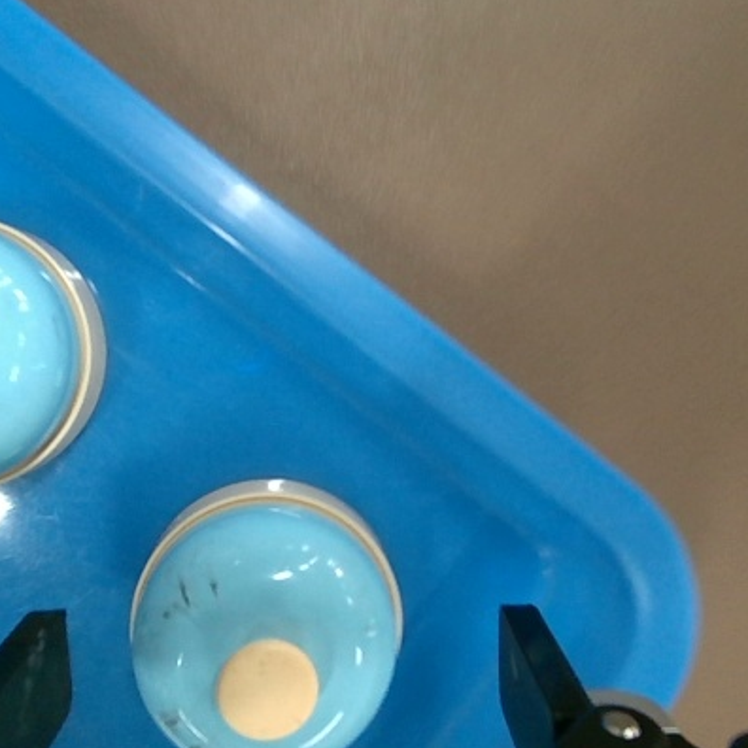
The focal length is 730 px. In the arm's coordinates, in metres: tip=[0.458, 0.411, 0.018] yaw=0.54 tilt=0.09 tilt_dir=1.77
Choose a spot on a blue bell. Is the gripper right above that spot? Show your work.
Blue bell: at (267, 650)
Where the gripper would land: (284, 620)
Gap right in the image ≈ -0.003 m
Gap up in the image ≈ 0.002 m
Image right, in the arm's axes = (cos(yaw), sin(yaw)) = (cos(0.54), sin(0.54)) = (0.858, 0.514)
Image up, in the arm's axes = (-sin(yaw), cos(yaw)) = (-0.514, 0.858)
Move = gap right × image right + gap up × image up = -0.003 × (0.858, 0.514) + 0.002 × (-0.514, 0.858) = (-0.004, 0.000) m
Target = tip + move = (0.458, 0.411) + (-0.004, 0.000) = (0.454, 0.411) m
Length of the move = √((-0.004)² + 0.000²) = 0.004 m
Lined up (within 0.02 m)? 0.004 < 0.02, so yes
